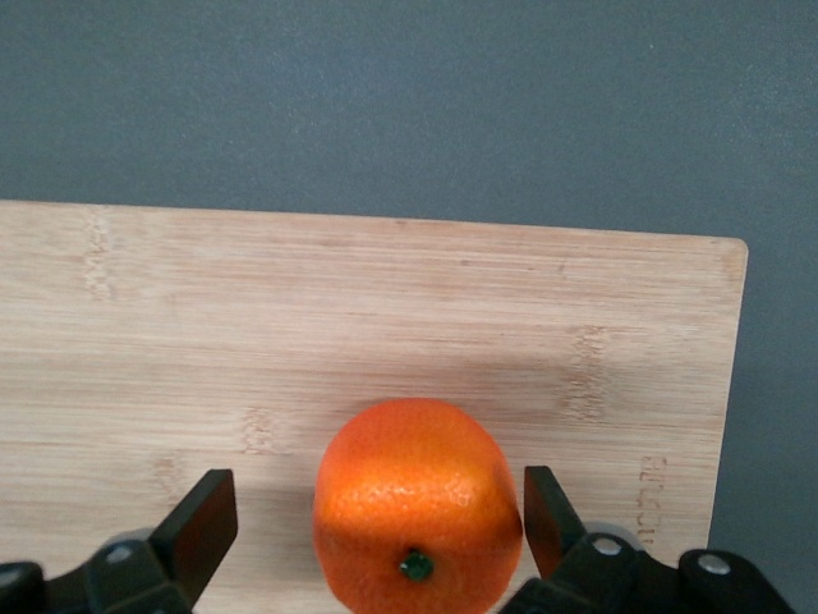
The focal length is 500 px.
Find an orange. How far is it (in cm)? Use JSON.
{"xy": [418, 527], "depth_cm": 13.3}
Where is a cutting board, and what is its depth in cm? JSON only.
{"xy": [180, 342], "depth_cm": 18.5}
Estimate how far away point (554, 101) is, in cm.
18.6
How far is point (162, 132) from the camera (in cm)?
18.7
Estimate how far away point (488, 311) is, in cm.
18.3
